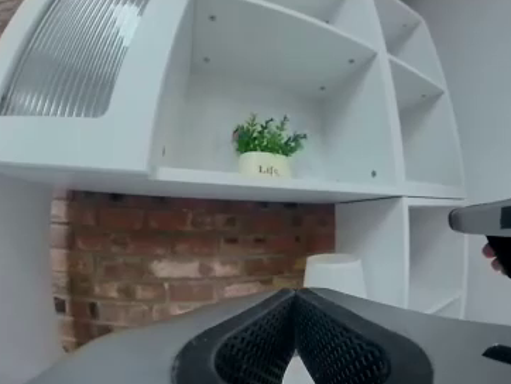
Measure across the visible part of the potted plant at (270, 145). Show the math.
Real size: about 14.9 cm
Opposite edges: (235, 143), (301, 148)
Size in the image = sqrt((301 - 235)^2 + (148 - 143)^2) = 66 px
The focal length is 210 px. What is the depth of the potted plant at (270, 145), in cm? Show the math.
Depth = focal length * real size / size in the image = 210 * 14.9 / 66 = 47.4 cm
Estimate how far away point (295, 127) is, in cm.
57.4
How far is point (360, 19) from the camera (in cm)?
47.1
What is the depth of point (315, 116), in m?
0.606
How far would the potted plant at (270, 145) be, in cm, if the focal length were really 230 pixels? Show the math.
Depth = focal length * real size / size in the image = 230 * 14.9 / 66 = 51.9 cm
